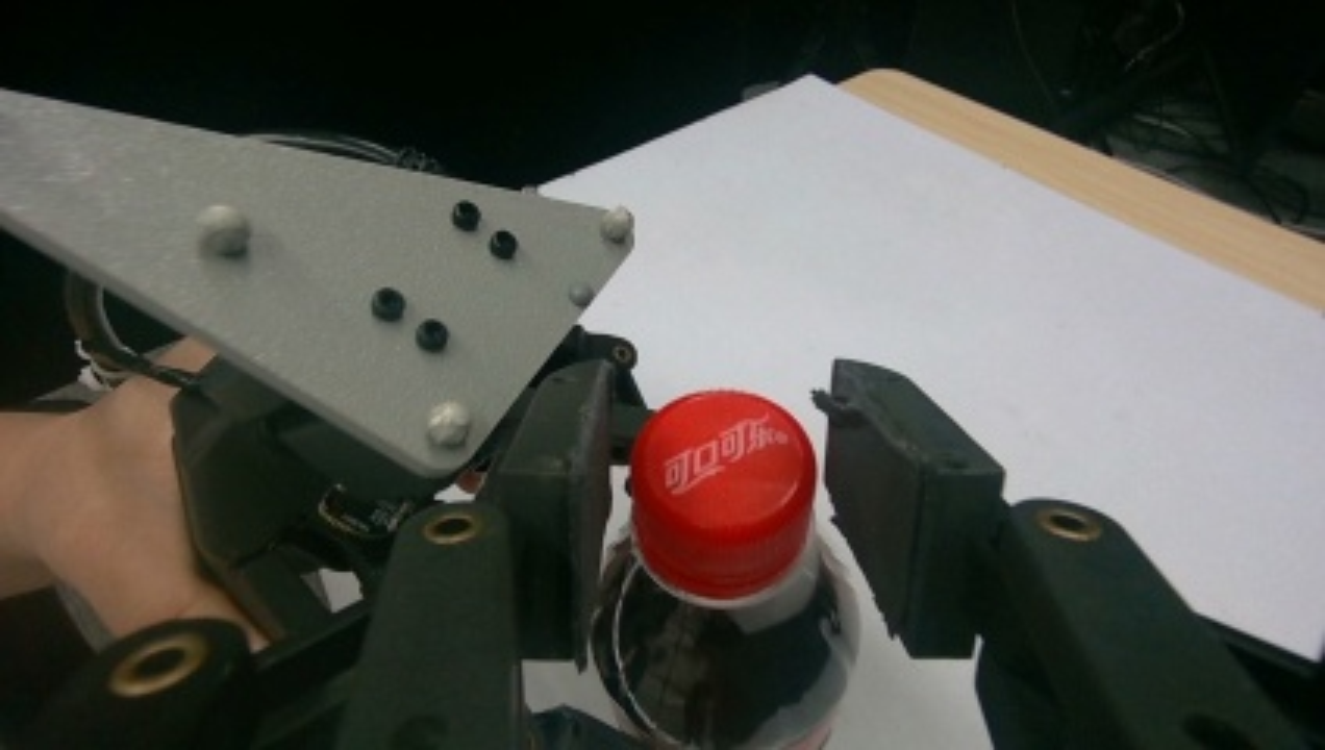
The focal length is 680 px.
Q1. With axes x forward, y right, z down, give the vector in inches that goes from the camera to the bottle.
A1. [5.1, 0.5, 1.9]

